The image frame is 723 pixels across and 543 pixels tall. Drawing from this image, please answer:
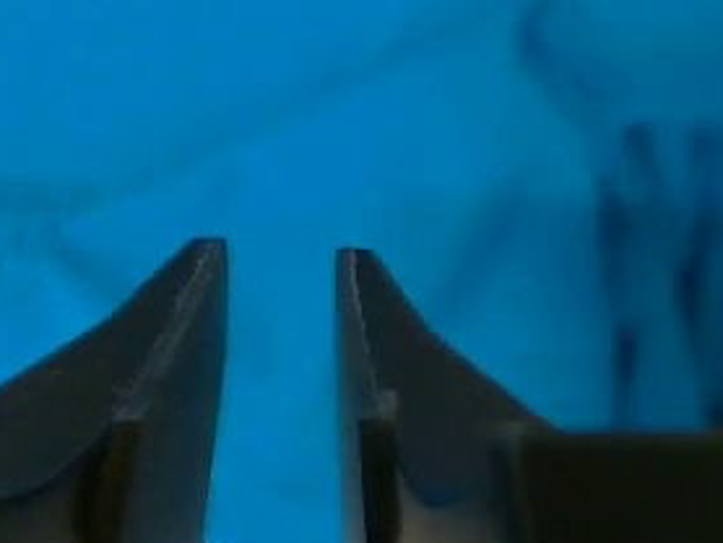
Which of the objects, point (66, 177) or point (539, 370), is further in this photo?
point (66, 177)

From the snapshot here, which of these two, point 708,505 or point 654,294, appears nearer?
point 708,505

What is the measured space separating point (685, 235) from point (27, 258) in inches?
7.85

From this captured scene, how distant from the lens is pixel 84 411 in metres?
0.089

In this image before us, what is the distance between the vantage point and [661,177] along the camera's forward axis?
0.239m

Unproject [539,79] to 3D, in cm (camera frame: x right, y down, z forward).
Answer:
(4.2, -4.6, 24.2)

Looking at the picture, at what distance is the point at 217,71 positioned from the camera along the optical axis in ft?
0.897

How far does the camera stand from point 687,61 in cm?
22.7

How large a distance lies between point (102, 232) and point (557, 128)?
0.466 ft

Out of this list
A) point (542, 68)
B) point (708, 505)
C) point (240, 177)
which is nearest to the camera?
point (708, 505)

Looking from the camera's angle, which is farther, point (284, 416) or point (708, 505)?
point (284, 416)

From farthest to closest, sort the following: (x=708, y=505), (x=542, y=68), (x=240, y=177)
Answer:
(x=240, y=177), (x=542, y=68), (x=708, y=505)

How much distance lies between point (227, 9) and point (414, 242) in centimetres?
8.0

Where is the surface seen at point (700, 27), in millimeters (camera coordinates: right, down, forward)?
(75, -54, 224)

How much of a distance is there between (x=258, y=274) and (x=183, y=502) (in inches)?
6.44

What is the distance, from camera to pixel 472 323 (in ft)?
0.884

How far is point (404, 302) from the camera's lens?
4.78 inches

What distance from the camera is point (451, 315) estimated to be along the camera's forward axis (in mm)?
271

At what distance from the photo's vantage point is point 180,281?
0.432 ft

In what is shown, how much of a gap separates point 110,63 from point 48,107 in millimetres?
28

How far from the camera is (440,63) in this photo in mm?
249

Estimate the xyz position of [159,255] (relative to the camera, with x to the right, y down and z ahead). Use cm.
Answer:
(-6.0, -0.5, 30.2)

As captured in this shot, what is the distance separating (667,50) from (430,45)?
0.184 ft
